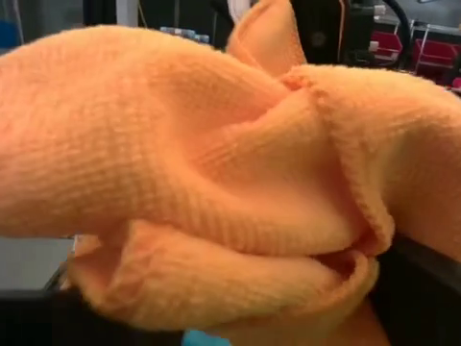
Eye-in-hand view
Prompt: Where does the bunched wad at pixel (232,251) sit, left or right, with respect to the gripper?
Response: left

